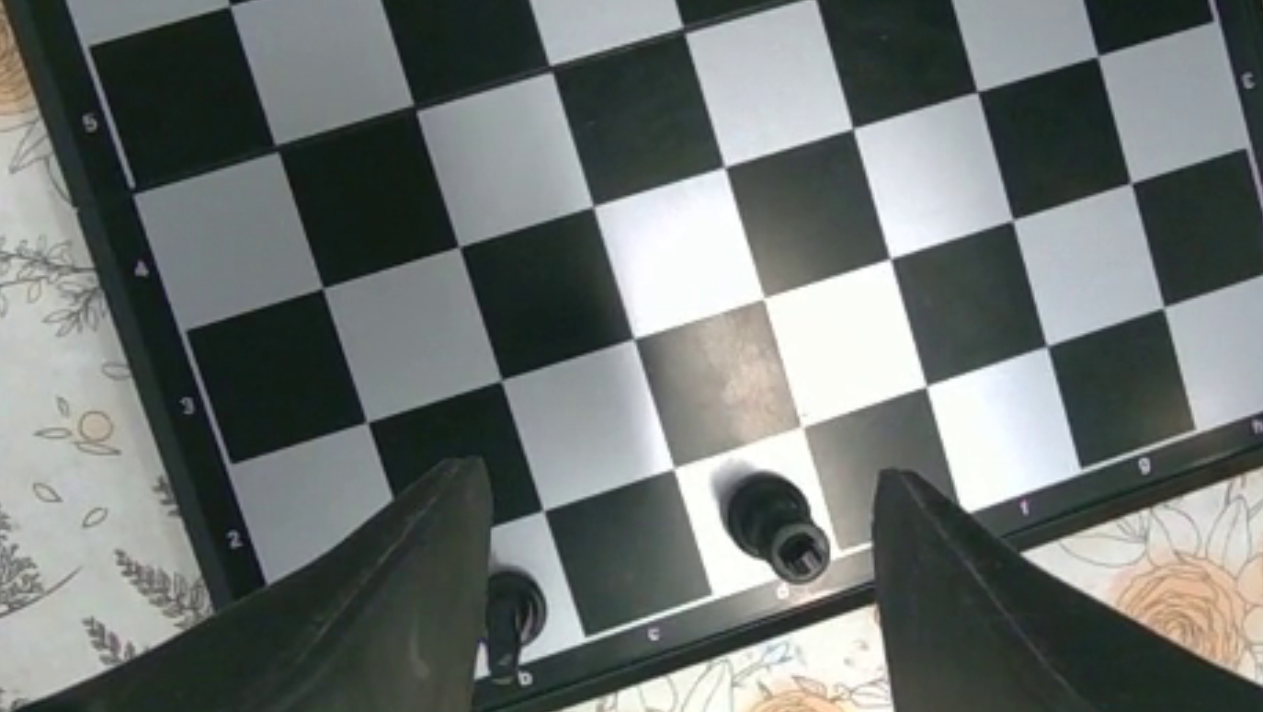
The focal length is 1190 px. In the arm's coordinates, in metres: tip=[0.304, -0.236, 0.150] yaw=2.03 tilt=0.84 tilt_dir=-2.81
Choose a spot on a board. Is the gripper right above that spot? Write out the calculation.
Board: pixel (668, 109)
Spot straight below the gripper: (615, 402)
Offset right in the image ≈ 0.012 m
Offset up in the image ≈ 0.068 m
Image right, in the arm's axes = (cos(yaw), sin(yaw)) = (cos(2.03), sin(2.03)) = (-0.443, 0.896)
Image up, in the arm's axes = (-sin(yaw), cos(yaw)) = (-0.896, -0.443)
Move = offset right × image right + offset up × image up = 0.012 × (-0.443, 0.896) + 0.068 × (-0.896, -0.443) = (-0.066, -0.019) m
Target = tip + move = (0.304, -0.236) + (-0.066, -0.019) = (0.238, -0.255) m
Length of the move = √((-0.066)² + (-0.019)²) = 0.069 m
Lined up (within 0.02 m)? 0.069 ≥ 0.02, so no
